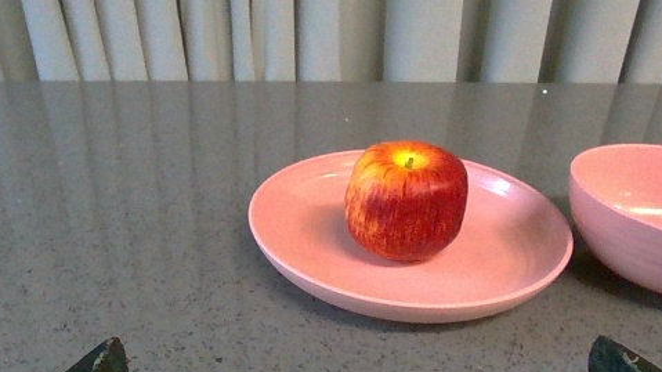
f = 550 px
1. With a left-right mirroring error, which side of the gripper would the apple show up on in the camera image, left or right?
Left.
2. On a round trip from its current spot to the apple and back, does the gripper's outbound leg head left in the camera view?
No.
